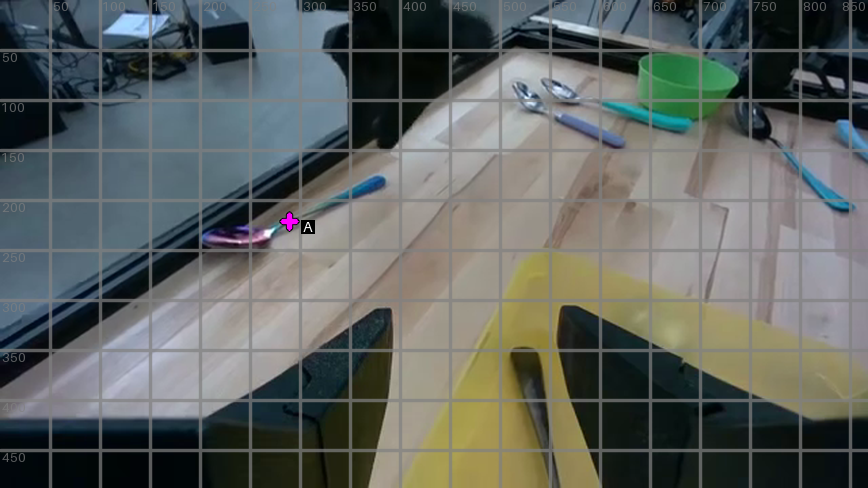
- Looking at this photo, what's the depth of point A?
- 388 mm
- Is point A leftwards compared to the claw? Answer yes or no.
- yes
